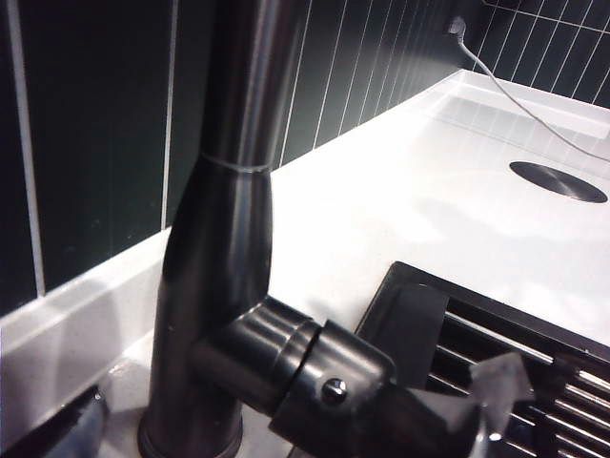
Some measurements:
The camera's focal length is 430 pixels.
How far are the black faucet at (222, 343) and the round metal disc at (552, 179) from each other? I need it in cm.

77.9

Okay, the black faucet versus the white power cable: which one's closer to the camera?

black faucet

